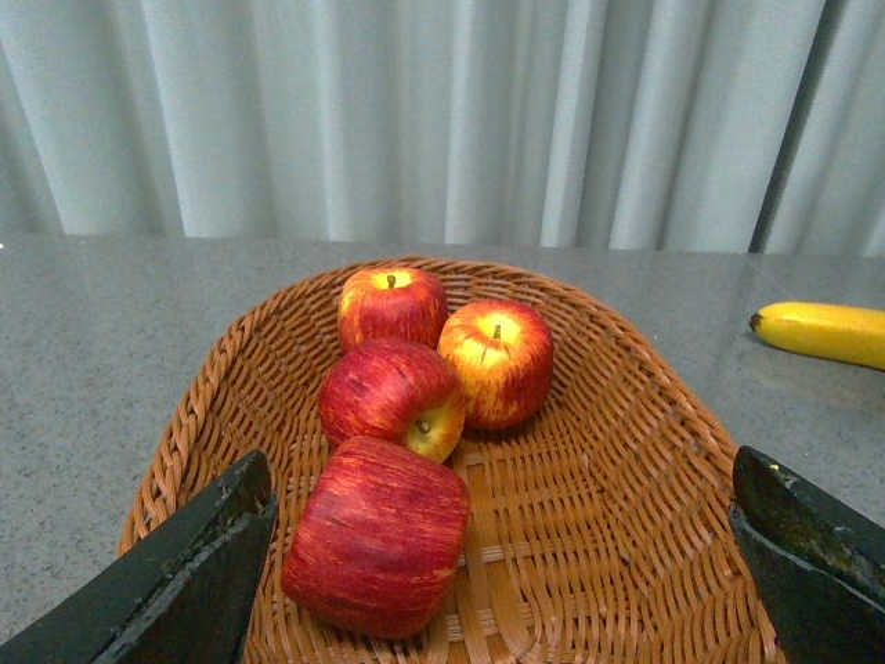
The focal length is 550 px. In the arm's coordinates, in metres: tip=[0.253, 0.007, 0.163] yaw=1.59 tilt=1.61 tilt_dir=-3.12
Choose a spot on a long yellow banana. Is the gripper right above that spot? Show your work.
Long yellow banana: pixel (840, 332)
Spot straight below the gripper: below the image
Offset right in the image ≈ 0.294 m
Offset up in the image ≈ 0.283 m
Image right, in the arm's axes = (cos(yaw), sin(yaw)) = (cos(1.59), sin(1.59)) = (-0.019, 1.000)
Image up, in the arm's axes = (-sin(yaw), cos(yaw)) = (-1.000, -0.019)
Move = offset right · image right + offset up · image up = 0.294 · (-0.019, 1.000) + 0.283 · (-1.000, -0.019) = (-0.289, 0.289) m
New position = tip + move = (0.253, 0.007) + (-0.289, 0.289) = (-0.036, 0.296) m
Length of the move = √((-0.289)² + 0.289²) = 0.409 m
Lined up (within 0.02 m)? 0.409 ≥ 0.02, so no
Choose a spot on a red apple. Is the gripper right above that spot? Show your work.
Red apple: pixel (495, 342)
Spot straight below the gripper: below the image
Offset right in the image ≈ 0.022 m
Offset up in the image ≈ 0.179 m
Image right, in the arm's axes = (cos(yaw), sin(yaw)) = (cos(1.59), sin(1.59)) = (-0.019, 1.000)
Image up, in the arm's axes = (-sin(yaw), cos(yaw)) = (-1.000, -0.019)
Move = offset right · image right + offset up · image up = 0.022 · (-0.019, 1.000) + 0.179 · (-1.000, -0.019) = (-0.179, 0.019) m
New position = tip + move = (0.253, 0.007) + (-0.179, 0.019) = (0.074, 0.026) m
Length of the move = √((-0.179)² + 0.019²) = 0.180 m
Lined up (within 0.02 m)? 0.180 ≥ 0.02, so no
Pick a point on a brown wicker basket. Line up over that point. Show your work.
Brown wicker basket: pixel (603, 559)
Spot straight below the gripper: below the image
Offset right in the image ≈ 0.069 m
Offset up in the image ≈ 0.094 m
Image right, in the arm's axes = (cos(yaw), sin(yaw)) = (cos(1.59), sin(1.59)) = (-0.019, 1.000)
Image up, in the arm's axes = (-sin(yaw), cos(yaw)) = (-1.000, -0.019)
Move = offset right · image right + offset up · image up = 0.069 · (-0.019, 1.000) + 0.094 · (-1.000, -0.019) = (-0.095, 0.067) m
New position = tip + move = (0.253, 0.007) + (-0.095, 0.067) = (0.158, 0.074) m
Length of the move = √((-0.095)² + 0.067²) = 0.116 m
Lined up to begin with (within 0.02 m)? 0.116 ≥ 0.02, so no
